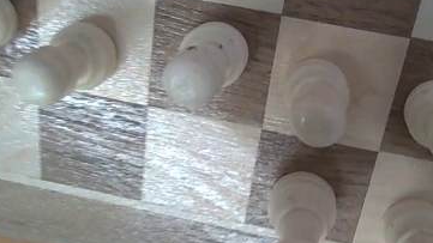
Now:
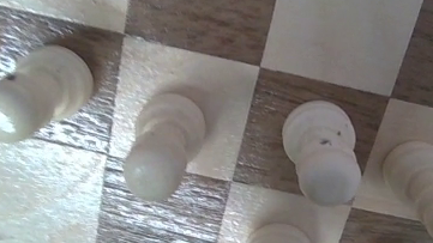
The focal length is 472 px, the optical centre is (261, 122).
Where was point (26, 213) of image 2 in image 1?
out of view
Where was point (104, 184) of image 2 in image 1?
[40, 112]
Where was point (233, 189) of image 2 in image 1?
[150, 113]
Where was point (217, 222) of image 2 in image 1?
[141, 145]
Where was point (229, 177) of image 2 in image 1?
[145, 101]
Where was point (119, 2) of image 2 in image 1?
out of view
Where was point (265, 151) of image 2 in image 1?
hidden
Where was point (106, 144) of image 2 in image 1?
hidden
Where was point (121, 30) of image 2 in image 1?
out of view
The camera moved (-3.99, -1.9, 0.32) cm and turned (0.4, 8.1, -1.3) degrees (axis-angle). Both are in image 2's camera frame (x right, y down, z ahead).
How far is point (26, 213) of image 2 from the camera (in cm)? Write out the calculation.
Same point in image 1: out of view, so can't triangulate
Depth ≈ 11.9 cm
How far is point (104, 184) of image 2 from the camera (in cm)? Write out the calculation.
Same point in image 1: (40, 112)
Lens distortion: small
Corrected for the turn = (40, 112) rotated by (-0.4, -8.1, 1.3) degrees = (-47, 108)
Shift in x = -47 - 104 = -151 px
Pixels from centre = -47 - 261 = -308 px
Depth = (focal length * move right - pixels from centre * move ahead) / shift = (472 * (-3.99) - (-308) * 0.32) / (-151) = (-1883.28 - (-98.56)) / (-151) = -1784.72 / (-151) = 11.8 cm
